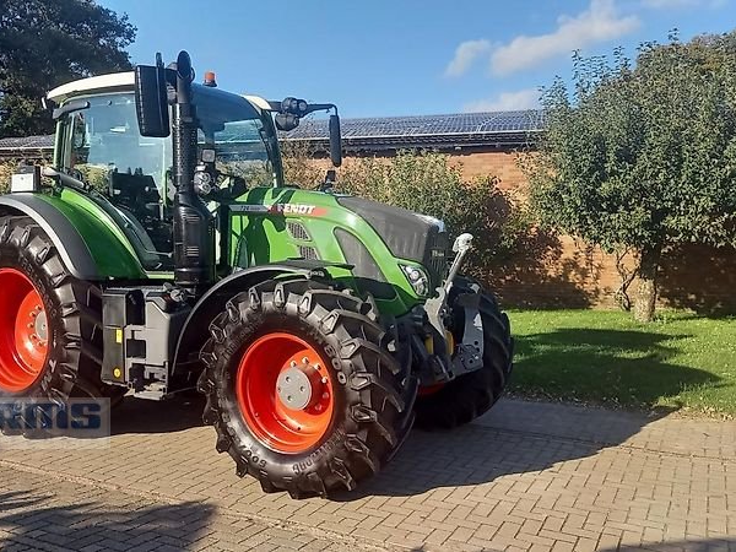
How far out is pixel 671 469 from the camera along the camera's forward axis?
18.4 feet

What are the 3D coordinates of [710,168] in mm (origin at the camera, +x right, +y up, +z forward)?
(5230, 1640, 12510)

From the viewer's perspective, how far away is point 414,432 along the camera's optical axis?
6.35m

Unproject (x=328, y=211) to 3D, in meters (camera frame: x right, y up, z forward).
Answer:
(-0.27, 0.44, 5.42)

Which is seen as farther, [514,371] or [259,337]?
[514,371]

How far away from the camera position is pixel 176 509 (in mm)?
4527

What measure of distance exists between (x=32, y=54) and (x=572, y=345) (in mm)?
32501

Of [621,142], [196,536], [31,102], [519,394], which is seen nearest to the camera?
[196,536]

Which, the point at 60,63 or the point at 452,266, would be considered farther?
the point at 60,63

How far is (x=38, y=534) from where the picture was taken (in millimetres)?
4095

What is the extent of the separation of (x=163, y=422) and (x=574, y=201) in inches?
345

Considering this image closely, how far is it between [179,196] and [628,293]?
1229 cm

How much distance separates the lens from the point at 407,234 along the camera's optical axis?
5.38m

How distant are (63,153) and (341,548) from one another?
430 cm

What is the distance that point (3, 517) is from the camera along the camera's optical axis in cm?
433

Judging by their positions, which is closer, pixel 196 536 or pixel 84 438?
pixel 196 536

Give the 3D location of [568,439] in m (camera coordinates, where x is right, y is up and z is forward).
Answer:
(1.56, -1.28, 6.33)

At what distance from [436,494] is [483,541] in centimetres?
74

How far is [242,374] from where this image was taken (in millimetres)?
4958

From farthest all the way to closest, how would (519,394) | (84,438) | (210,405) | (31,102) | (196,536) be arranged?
(31,102) > (519,394) > (84,438) > (210,405) > (196,536)

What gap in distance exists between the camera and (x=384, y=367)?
14.6ft

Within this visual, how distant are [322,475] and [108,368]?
2.01 meters

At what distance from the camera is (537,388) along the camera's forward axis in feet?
26.3
